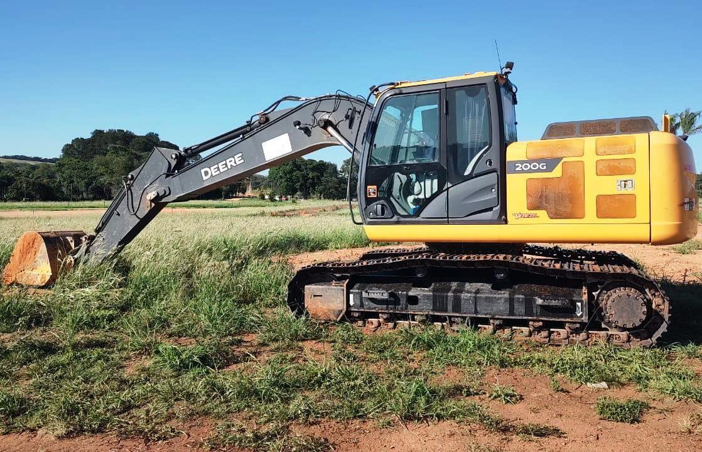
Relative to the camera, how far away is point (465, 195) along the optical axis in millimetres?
5723

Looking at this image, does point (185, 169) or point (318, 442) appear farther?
point (185, 169)

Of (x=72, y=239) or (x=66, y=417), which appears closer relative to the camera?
(x=66, y=417)

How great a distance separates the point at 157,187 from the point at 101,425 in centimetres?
471

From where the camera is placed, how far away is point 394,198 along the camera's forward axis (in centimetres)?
604

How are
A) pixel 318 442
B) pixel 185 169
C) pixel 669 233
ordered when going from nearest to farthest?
pixel 318 442, pixel 669 233, pixel 185 169

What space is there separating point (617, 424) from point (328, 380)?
87.5 inches

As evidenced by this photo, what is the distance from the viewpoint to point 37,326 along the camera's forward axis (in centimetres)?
641

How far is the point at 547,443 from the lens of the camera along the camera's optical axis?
139 inches

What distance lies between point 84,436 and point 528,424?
3.11 metres

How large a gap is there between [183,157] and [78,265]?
241 centimetres

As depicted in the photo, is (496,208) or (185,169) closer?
(496,208)

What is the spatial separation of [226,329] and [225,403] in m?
2.15

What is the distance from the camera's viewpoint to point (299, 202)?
237 ft

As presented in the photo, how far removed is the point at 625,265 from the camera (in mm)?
6816

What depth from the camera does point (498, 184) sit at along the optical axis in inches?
221

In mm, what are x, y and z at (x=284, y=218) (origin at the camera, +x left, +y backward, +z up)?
(3507, -27984, 412)

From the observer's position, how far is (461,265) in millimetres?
5926

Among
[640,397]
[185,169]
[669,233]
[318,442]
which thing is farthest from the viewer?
[185,169]

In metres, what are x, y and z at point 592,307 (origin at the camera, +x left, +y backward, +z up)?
(-2.54, -5.62, -0.86)

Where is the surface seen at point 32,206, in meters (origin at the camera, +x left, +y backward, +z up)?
(28.53, -47.78, 1.77)

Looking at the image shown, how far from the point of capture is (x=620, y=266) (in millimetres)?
5855

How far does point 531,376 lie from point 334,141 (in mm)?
3764
